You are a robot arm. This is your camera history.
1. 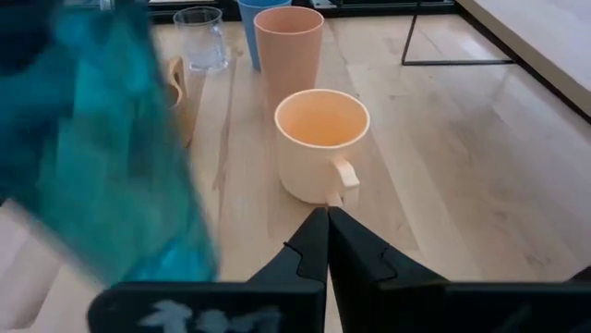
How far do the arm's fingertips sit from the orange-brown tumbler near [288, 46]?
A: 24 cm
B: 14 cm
A

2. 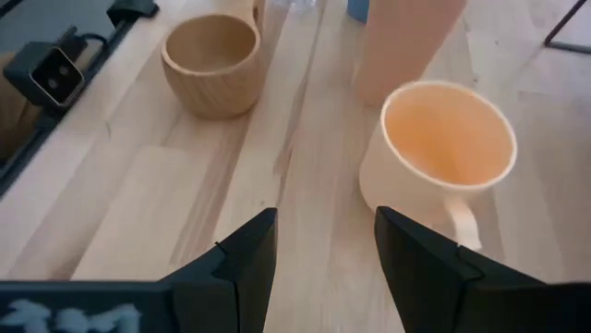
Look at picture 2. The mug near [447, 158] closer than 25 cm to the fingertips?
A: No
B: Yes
B

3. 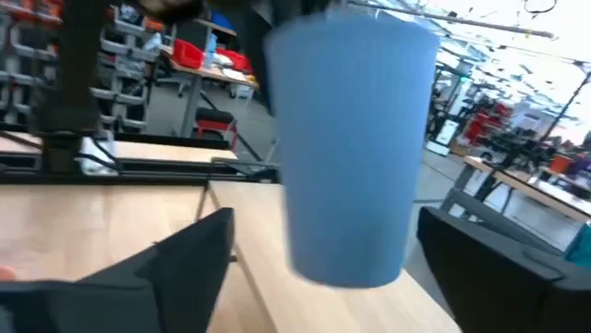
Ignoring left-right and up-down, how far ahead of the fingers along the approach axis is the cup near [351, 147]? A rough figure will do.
2 cm

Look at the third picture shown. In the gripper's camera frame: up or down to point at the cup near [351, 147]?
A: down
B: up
B

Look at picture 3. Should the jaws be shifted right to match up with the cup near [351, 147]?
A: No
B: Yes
B

